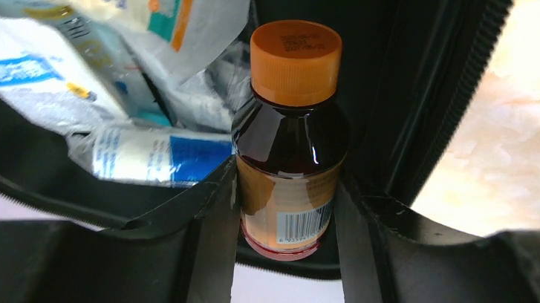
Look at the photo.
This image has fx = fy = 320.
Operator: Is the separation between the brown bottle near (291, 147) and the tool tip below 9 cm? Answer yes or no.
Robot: yes
